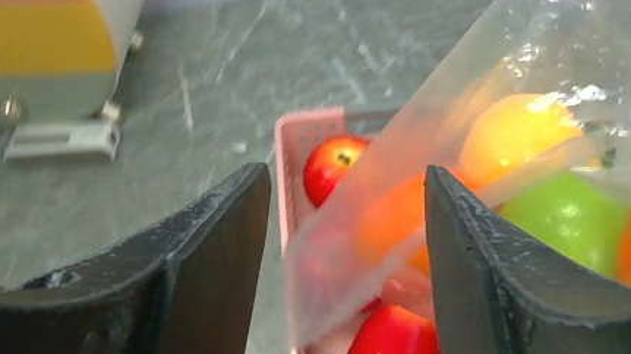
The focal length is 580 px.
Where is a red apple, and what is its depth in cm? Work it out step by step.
Position in the image: (335, 155)
Edge pixels: (306, 191), (350, 136)
Size in pixels = √((350 - 306)² + (191 - 136)²) = 70 px
Physical size ≈ 6.4 cm
Distance from the camera = focal length · physical size / size in pixels = 580 · 6.4 / 70 = 53.0 cm
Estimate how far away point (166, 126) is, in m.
0.627
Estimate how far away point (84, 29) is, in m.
0.515
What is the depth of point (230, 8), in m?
0.778
